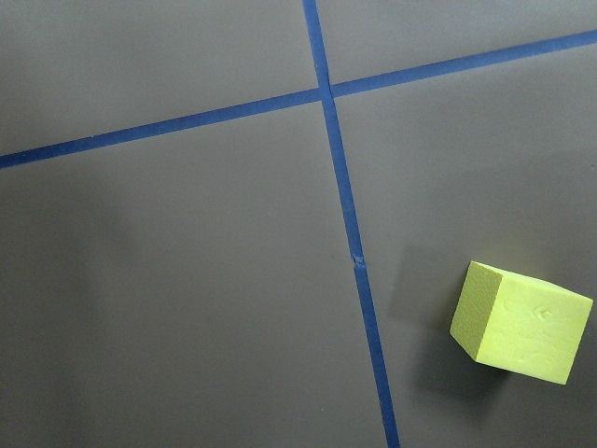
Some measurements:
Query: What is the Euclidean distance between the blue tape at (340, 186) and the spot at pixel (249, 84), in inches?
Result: 4.2in
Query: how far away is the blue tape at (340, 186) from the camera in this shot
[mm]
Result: 341mm
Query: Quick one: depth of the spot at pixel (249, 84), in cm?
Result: 33.9cm
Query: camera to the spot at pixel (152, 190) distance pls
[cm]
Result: 34.8cm
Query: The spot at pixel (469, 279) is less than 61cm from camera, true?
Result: Yes
